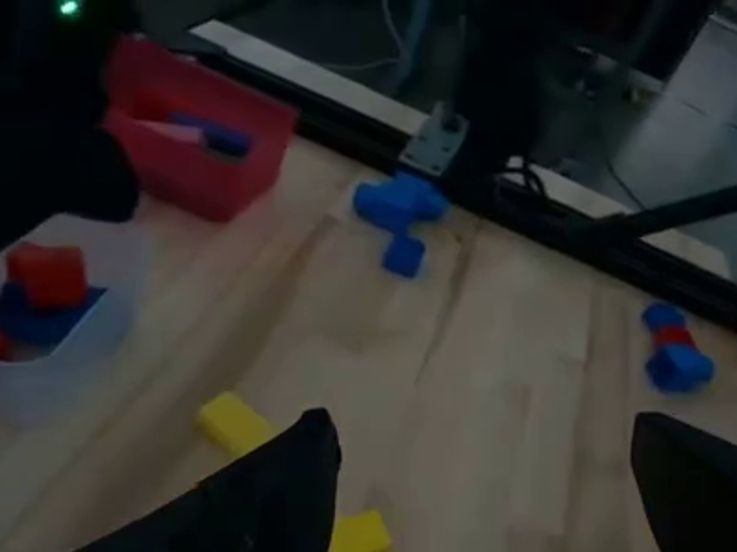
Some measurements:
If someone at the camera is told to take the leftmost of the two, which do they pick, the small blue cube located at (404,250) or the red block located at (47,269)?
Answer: the red block
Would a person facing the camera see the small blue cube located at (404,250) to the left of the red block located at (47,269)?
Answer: yes
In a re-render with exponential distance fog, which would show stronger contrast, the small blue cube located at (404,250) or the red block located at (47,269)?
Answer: the red block
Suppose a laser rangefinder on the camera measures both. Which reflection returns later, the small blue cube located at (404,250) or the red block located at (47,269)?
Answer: the small blue cube
